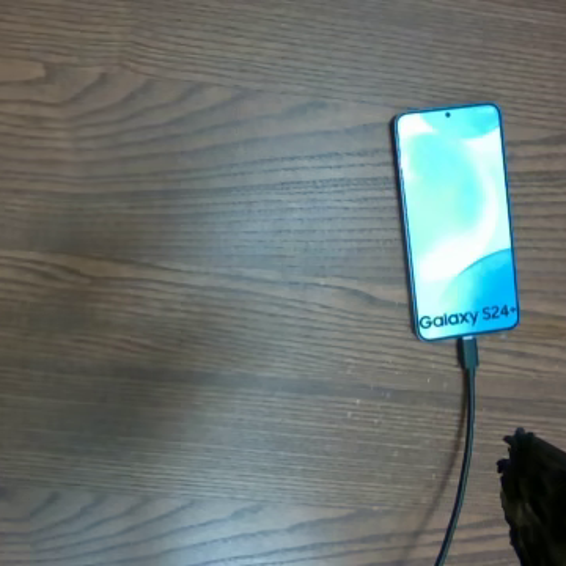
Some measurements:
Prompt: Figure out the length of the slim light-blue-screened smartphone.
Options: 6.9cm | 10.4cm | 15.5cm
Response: 15.5cm

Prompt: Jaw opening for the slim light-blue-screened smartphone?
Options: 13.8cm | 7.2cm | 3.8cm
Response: 7.2cm

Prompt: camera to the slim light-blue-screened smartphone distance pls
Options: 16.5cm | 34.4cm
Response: 34.4cm

